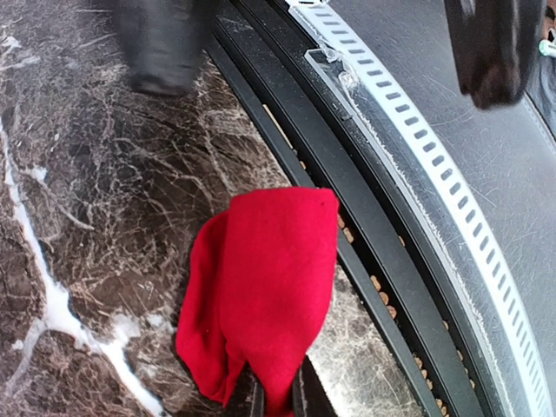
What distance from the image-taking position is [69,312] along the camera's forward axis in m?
0.09

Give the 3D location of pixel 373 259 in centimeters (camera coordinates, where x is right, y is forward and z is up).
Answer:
(4.9, 13.7, -2.4)

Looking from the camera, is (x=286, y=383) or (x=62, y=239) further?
(x=62, y=239)

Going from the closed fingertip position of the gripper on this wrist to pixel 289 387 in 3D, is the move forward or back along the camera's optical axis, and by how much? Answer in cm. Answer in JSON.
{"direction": "back", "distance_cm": 1.7}

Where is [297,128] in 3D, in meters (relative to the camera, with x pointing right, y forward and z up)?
(0.014, 0.149, 0.042)

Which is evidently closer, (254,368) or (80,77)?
(254,368)

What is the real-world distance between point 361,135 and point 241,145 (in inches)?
2.85

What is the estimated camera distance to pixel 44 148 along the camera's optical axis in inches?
4.07

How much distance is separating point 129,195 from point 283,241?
66mm

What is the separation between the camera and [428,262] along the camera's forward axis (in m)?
0.15

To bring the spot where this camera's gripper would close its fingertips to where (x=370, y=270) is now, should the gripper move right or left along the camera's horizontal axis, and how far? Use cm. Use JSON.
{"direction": "right", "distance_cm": 4.7}

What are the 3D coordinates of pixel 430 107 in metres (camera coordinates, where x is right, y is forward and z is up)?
(0.123, 0.198, 0.079)

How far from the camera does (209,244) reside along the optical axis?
0.11 m

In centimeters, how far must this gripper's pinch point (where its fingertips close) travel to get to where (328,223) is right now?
5.0

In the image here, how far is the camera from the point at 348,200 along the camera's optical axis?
0.14 metres

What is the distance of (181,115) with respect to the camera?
131 mm

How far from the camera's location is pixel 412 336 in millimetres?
131

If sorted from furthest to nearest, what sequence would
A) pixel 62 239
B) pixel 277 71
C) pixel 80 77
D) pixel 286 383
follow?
pixel 277 71, pixel 80 77, pixel 62 239, pixel 286 383

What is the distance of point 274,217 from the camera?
0.09 meters

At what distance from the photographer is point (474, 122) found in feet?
0.72

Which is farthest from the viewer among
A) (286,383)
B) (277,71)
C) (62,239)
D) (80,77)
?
(277,71)

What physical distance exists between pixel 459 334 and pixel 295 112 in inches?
6.20

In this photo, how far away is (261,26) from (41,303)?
19.9cm

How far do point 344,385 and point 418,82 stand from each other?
22.1 centimetres

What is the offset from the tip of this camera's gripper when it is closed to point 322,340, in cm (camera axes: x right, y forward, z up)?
(1.9, 2.4, -0.3)

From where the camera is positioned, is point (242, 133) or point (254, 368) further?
point (242, 133)

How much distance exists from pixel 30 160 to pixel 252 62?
127mm
